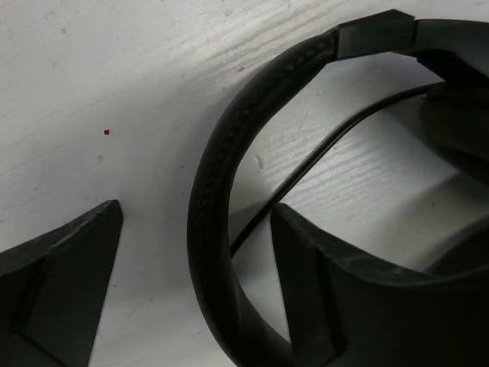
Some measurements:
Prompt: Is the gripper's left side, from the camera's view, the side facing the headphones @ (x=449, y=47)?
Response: No

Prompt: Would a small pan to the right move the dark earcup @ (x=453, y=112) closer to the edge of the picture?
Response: No

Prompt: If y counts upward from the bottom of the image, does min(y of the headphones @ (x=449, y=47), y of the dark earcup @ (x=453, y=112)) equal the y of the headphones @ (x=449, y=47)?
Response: No

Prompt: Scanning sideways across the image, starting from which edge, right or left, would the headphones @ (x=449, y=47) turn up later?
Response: Left

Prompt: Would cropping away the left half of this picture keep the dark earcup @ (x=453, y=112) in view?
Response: Yes

